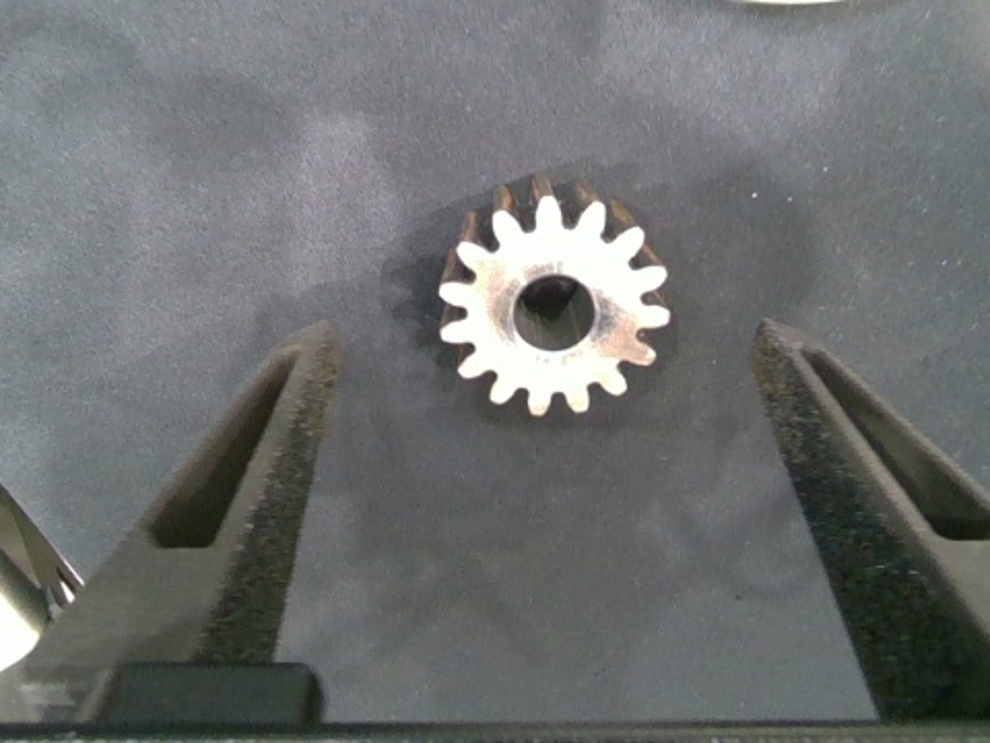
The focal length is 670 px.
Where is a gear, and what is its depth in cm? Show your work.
Pixel: (547, 254)
Endpoints: (448, 260), (641, 332)
Size in pixels = √((641 − 448)² + (332 − 260)²) = 206 px
True size ≈ 3.9 cm
Distance = focal length × true size / size in pixels = 670 × 3.9 / 206 = 12.7 cm
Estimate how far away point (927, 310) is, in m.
0.146
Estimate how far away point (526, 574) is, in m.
0.181
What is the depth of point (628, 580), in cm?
18.1
